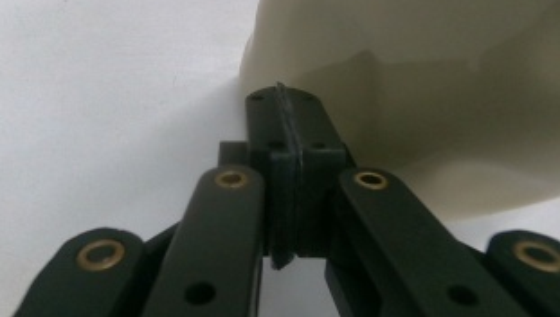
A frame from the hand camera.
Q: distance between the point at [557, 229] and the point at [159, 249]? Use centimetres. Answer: roughly 17 centimeters
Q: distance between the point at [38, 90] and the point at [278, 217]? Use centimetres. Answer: roughly 10 centimeters
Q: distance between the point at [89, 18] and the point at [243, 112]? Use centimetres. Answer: roughly 7 centimeters
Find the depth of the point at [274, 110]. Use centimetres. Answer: roughly 10 centimeters
